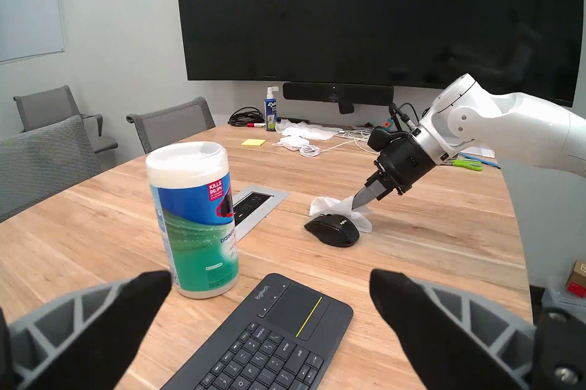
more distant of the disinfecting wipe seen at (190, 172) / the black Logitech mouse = black Logitech mouse
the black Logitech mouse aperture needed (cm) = 8.2
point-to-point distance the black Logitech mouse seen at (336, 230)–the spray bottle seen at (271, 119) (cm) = 88.3
